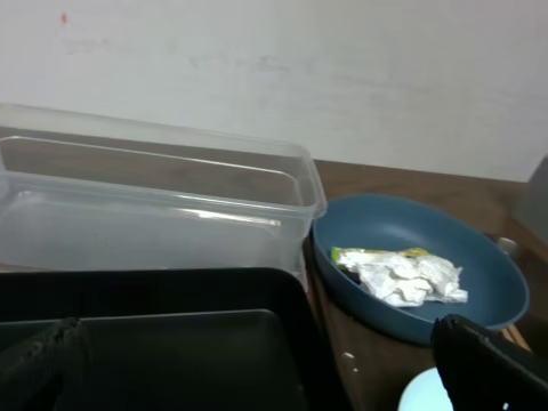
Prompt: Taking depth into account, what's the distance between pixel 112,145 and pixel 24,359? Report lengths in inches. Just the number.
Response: 13.8

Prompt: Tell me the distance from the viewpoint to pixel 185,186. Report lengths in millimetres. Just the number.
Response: 412

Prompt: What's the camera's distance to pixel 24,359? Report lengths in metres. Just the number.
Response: 0.070

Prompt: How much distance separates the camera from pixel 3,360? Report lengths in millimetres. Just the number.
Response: 67

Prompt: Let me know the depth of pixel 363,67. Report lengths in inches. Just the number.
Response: 22.7

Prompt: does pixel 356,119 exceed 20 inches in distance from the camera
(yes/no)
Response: Yes

